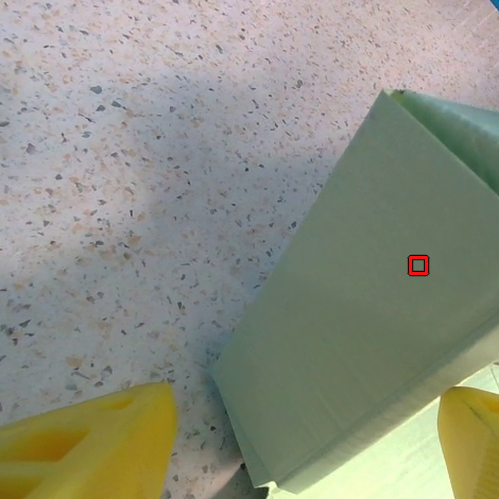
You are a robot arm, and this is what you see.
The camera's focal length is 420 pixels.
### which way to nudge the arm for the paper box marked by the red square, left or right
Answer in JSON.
{"estimate": "right"}

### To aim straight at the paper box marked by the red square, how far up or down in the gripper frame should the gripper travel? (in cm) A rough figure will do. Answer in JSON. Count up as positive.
{"up_cm": 4}

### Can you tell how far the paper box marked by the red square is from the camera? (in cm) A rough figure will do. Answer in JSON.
{"estimate_cm": 7}

